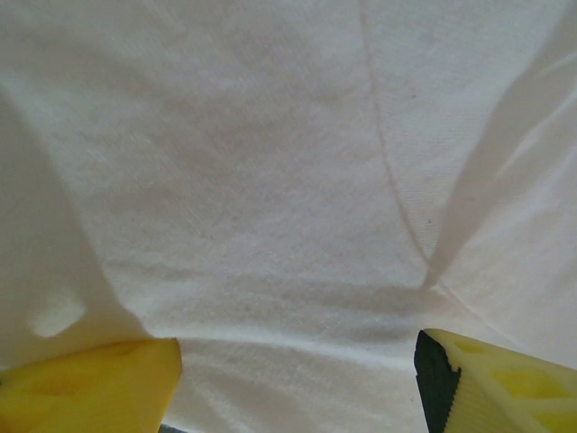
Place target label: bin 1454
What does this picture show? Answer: A close view of wrinkled white fabric with a seam running through it, with yellow gripper fingertips at the bottom corners.
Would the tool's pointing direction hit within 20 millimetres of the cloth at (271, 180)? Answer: No
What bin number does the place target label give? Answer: Bin 1454
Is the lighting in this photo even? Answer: No, there are soft shadows, and some areas are brighter than others.
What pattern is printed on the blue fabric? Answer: The fabric is not blue but whitish, and no printed pattern is visible on it.
